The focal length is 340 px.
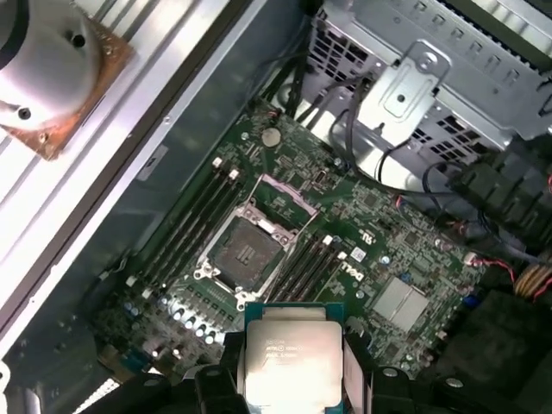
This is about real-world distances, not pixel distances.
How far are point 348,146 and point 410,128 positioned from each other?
0.05m

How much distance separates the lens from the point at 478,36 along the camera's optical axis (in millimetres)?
280

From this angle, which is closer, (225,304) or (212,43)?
(212,43)

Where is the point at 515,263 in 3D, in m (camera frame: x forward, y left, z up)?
(0.325, -0.231, -0.051)

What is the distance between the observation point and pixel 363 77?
301mm

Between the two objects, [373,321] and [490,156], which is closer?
[490,156]

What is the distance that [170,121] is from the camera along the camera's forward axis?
210 millimetres

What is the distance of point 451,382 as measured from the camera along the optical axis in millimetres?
103

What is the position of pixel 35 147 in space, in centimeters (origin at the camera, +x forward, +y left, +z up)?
(37.0, 26.1, 6.9)

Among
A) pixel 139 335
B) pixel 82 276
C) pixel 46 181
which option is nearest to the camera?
pixel 82 276

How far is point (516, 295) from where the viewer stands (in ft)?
1.00

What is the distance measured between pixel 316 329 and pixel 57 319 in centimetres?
23.7

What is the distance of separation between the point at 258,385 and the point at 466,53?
0.969 ft

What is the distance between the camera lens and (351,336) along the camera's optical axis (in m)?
0.15

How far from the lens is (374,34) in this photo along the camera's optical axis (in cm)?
28.2

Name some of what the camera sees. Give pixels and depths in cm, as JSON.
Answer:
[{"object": "open motherboard socket", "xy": [242, 250], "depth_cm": 35.5}, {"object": "copper-coloured plate", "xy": [113, 53], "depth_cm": 37.2}, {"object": "cpu", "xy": [289, 354], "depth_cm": 15.0}]

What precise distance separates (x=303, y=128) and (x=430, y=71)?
0.431 feet

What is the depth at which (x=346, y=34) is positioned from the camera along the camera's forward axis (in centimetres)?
28.4
